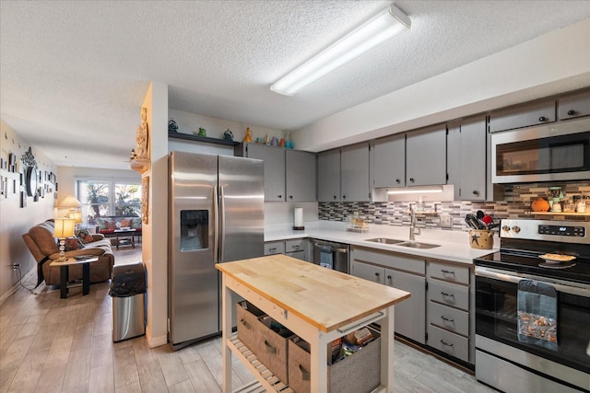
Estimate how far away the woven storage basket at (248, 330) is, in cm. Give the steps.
Endpoints: (242, 300), (254, 353)
Real size ≈ 33.8 cm
Apparent size = √((254 - 242)² + (353 - 300)²) = 54 px
Focal length ≈ 270 px
Depth = focal length · real size / apparent size = 270 · 33.8 / 54 = 169.0 cm
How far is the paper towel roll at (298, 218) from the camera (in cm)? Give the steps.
Endpoints: (298, 207), (298, 227)
Real size ≈ 30.1 cm
Apparent size = 227 - 207 = 20 px
Depth = focal length · real size / apparent size = 270 · 30.1 / 20 = 406.4 cm
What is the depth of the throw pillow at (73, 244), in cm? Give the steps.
Endpoints: (65, 246), (83, 246)
Real size ≈ 31.4 cm
Apparent size = 83 - 65 = 18 px
Depth = focal length · real size / apparent size = 270 · 31.4 / 18 = 471.0 cm
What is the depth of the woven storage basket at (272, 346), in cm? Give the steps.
Endpoints: (262, 317), (286, 385)
Real size ≈ 38.7 cm
Apparent size = √((286 - 262)² + (385 - 317)²) = 72 px
Depth = focal length · real size / apparent size = 270 · 38.7 / 72 = 145.1 cm
